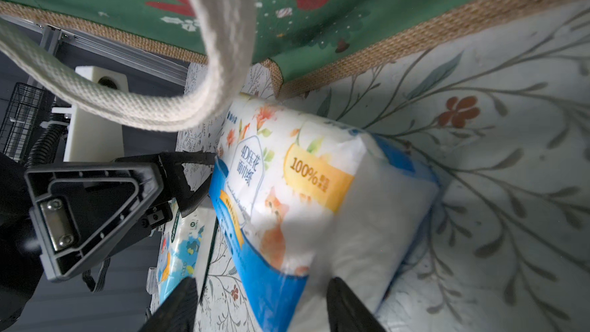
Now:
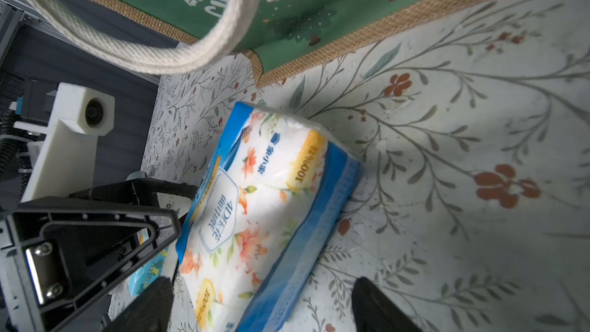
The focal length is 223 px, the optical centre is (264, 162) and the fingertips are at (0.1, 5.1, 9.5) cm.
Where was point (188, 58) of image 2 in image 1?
[179, 115]
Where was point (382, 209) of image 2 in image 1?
[435, 282]
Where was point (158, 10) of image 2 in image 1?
[160, 35]
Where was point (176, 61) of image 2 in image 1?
[166, 116]
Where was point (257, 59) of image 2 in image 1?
[276, 68]
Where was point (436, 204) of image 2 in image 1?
[521, 296]
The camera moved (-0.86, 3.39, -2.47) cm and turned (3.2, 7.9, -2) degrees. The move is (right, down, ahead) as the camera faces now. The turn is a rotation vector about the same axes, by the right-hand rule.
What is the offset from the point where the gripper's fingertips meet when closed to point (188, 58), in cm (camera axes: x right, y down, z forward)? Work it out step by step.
Match in image 1: (179, 115)
Lens distortion: small
With the camera's turn undone = (179, 115) rotated by (-3.2, -7.9, 2) degrees = (144, 122)
Shift in y = 122 - 58 = 64 px
Pixels from centre = 122 - 162 = -40 px
Depth = (focal length * move down - pixels from centre * move ahead) / shift = (223 * 3.39 - (-40) * (-2.47)) / 64 = (755.97 - 98.8) / 64 = 657.17 / 64 = 10.3 cm
Right of the camera: about -3.5 cm
Down from the camera: about -4.5 cm
Offset = (right, down, depth) - fingertips = (-3.5, -4.5, 10.3) - (0.1, 5.1, 9.5) = (-3.6, -9.6, 0.8) cm
If I closed now, would that point be between the fingertips? no
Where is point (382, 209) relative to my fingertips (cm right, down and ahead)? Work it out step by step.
Match in image 1: (435, 282)
Lens distortion: small
With the camera's turn undone = (435, 282) rotated by (-3.2, -7.9, 2) degrees = (391, 292)
Shift in y = 292 - 209 = 83 px
Pixels from centre = 292 - 162 = 130 px
Depth = (focal length * move down - pixels from centre * move ahead) / shift = (223 * 3.39 - 130 * (-2.47)) / 83 = (755.97 - (-321.1)) / 83 = 1077.07 / 83 = 13.0 cm
Right of the camera: about 6.9 cm
Down from the camera: about 2.5 cm
Offset = (right, down, depth) - fingertips = (6.9, 2.5, 13.0) - (0.1, 5.1, 9.5) = (6.8, -2.6, 3.5) cm
If I closed now, would that point be between the fingertips? no
